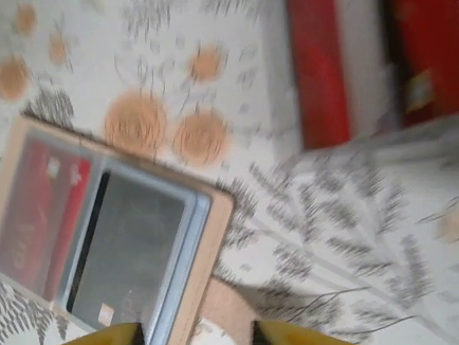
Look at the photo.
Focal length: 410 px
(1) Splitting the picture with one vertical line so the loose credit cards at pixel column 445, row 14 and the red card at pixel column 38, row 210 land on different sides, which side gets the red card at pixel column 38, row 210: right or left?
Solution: left
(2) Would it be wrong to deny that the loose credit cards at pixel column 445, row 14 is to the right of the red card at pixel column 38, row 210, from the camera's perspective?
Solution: yes
